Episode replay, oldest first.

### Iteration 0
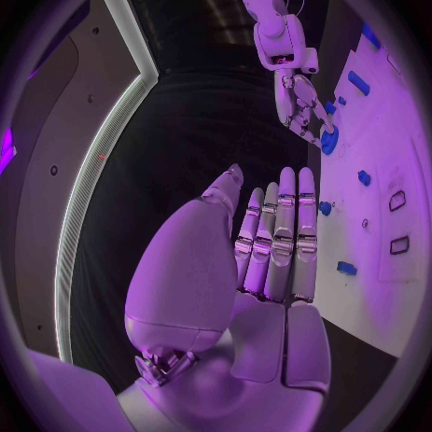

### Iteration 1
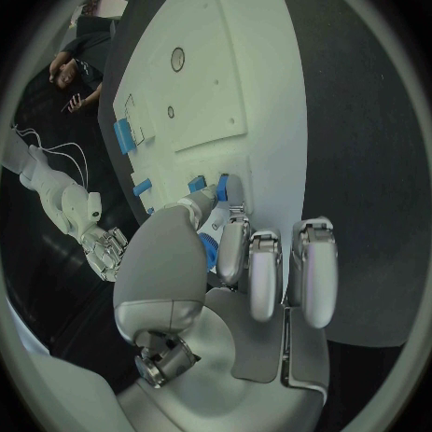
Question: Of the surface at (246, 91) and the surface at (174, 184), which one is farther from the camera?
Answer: The surface at (174, 184), I'd say.

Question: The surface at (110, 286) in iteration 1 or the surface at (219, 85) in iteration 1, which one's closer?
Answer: The surface at (219, 85) in iteration 1 is nearer.

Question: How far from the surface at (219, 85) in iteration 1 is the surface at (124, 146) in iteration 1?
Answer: My estimate is 229 millimetres.

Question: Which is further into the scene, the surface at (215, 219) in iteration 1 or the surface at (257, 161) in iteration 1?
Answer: My answer is the surface at (215, 219) in iteration 1.

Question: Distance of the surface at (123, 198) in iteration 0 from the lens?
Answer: Its depth is about 736 millimetres.

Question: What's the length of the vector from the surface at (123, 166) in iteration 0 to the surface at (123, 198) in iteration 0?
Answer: I get 257 millimetres.

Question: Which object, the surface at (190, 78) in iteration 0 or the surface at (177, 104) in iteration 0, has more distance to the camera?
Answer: Probably the surface at (190, 78) in iteration 0.

